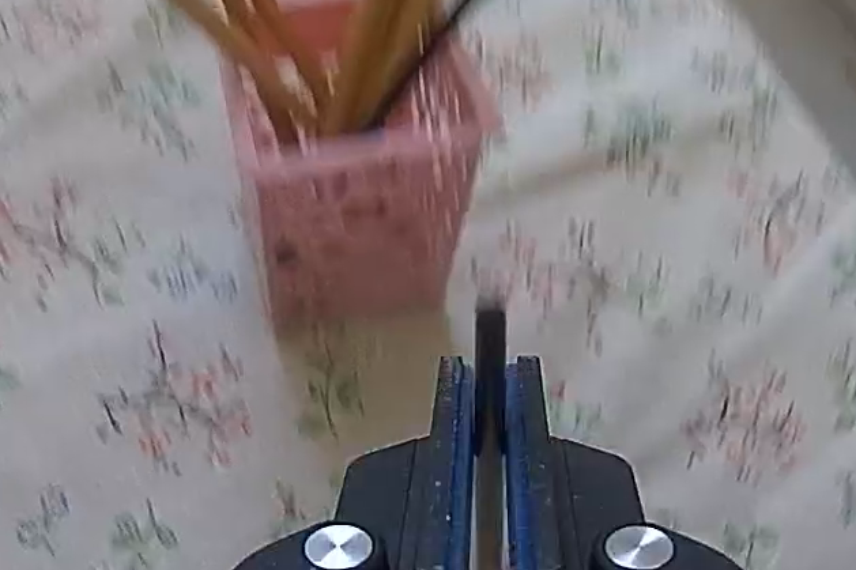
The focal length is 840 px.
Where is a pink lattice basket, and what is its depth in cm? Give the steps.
Pixel: (355, 226)
Edges: (244, 199), (478, 164)
Apparent size = √((478 − 244)² + (199 − 164)²) = 237 px
Physical size ≈ 7.0 cm
Distance from the camera = focal length × physical size / apparent size = 840 × 7.0 / 237 = 24.8 cm
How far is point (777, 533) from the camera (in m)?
0.28
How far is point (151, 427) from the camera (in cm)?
26.4
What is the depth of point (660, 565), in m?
0.08
